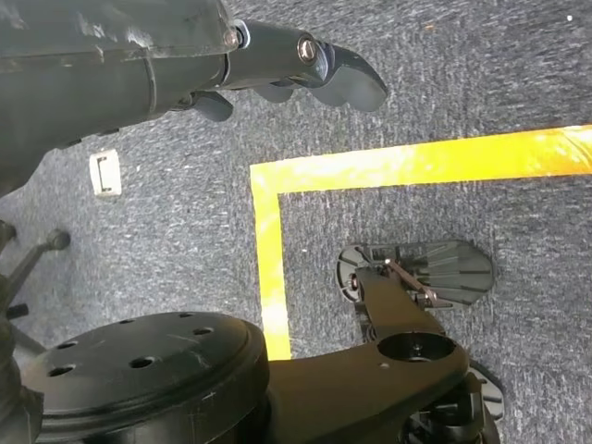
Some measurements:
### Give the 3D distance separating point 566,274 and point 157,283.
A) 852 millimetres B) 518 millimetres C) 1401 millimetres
A)

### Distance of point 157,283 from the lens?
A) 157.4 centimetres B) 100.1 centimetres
B)

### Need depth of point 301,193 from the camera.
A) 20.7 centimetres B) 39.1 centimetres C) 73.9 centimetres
C)

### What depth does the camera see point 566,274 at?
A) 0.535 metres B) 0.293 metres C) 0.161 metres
A)

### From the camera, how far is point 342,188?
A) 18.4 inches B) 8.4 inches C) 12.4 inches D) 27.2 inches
D)

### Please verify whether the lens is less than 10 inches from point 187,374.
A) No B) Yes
B)

